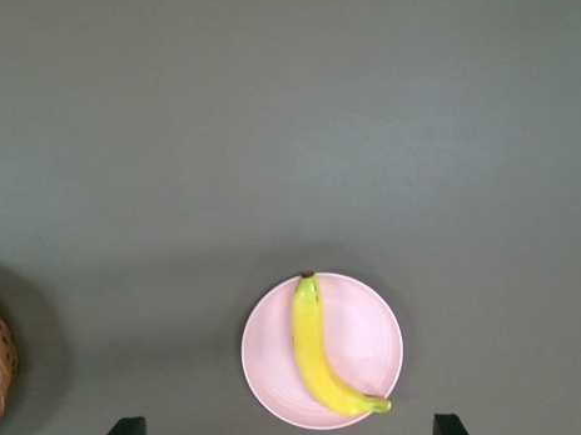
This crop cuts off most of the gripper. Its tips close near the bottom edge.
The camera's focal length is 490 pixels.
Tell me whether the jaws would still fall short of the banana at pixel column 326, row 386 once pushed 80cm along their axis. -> nope
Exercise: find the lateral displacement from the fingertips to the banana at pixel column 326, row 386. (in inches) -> 0.8in to the right
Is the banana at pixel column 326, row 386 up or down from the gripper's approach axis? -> down
